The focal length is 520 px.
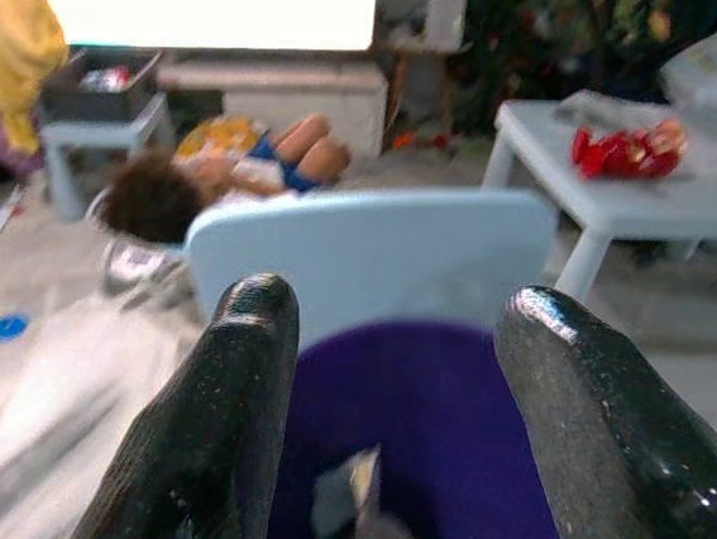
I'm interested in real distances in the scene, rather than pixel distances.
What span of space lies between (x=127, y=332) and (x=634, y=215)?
1010 mm

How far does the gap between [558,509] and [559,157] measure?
96.3 cm

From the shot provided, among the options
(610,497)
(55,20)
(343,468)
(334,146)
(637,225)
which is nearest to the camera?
(610,497)

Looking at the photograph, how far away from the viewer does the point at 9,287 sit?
1190 mm

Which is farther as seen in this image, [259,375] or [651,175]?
[651,175]

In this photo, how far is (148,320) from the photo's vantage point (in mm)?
1142

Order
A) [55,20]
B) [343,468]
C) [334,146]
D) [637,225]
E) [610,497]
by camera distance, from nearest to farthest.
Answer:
1. [610,497]
2. [343,468]
3. [637,225]
4. [334,146]
5. [55,20]

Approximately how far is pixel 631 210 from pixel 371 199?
56.6cm

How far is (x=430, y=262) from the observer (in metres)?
0.512

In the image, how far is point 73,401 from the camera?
973 mm

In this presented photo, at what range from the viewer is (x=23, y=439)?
0.910 m

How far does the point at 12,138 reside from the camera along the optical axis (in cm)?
122.1

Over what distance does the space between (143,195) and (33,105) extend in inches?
24.69

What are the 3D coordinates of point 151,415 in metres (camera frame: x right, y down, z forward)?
(-0.025, 0.017, 0.062)

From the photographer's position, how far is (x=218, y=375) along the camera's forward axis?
2.59 inches

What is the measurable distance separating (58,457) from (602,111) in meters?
1.271

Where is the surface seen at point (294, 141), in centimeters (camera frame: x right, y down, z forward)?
(-15.0, -29.7, 119.2)

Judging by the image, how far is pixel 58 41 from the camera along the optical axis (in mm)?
1321

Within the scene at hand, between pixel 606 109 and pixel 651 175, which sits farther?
pixel 606 109

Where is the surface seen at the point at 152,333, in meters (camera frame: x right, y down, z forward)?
(-0.443, 0.137, 1.113)

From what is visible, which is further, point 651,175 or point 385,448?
point 651,175

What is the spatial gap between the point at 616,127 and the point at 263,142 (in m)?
0.774

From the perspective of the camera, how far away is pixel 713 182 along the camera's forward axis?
2.990 feet
